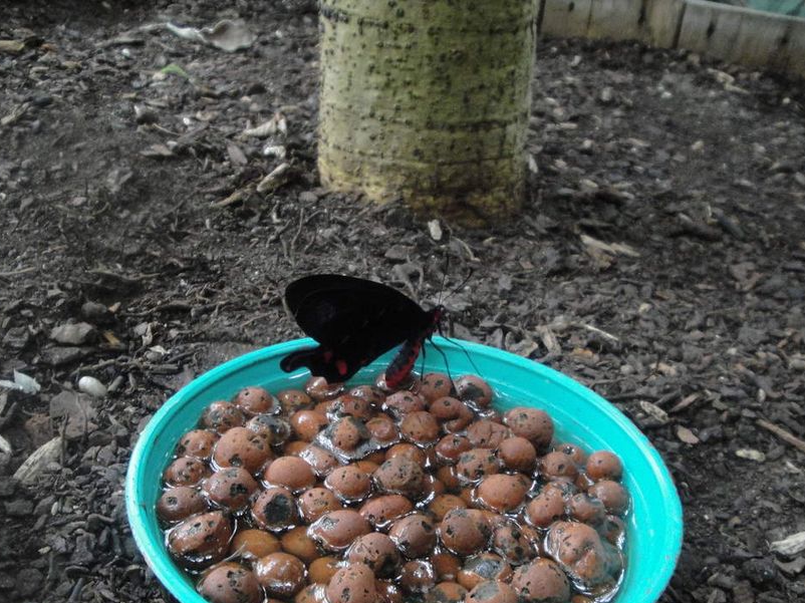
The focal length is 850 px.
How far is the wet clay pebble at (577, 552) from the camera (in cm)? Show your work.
Edge pixels: (554, 523), (611, 585)
Real size ~ 2.9 cm
Size in pixels = sqrt((611 - 554)**2 + (585 - 523)**2) = 84 px
Distance = focal length * real size / size in pixels = 850 * 2.9 / 84 = 29.3 cm
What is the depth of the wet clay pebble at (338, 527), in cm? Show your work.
Edge pixels: (317, 543), (360, 514)
Real size ~ 1.8 cm
Size in pixels = sqrt((360 - 317)**2 + (543 - 514)**2) = 52 px
Distance = focal length * real size / size in pixels = 850 * 1.8 / 52 = 29.4 cm
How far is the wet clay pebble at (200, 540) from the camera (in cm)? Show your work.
Edge pixels: (167, 536), (232, 536)
Real size ~ 2.2 cm
Size in pixels = 232 - 167 = 65 px
Distance = focal length * real size / size in pixels = 850 * 2.2 / 65 = 28.8 cm
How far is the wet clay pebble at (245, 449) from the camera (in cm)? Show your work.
Edge pixels: (211, 454), (272, 453)
Real size ~ 2.3 cm
Size in pixels = sqrt((272 - 211)**2 + (454 - 453)**2) = 61 px
Distance = focal length * real size / size in pixels = 850 * 2.3 / 61 = 32.0 cm
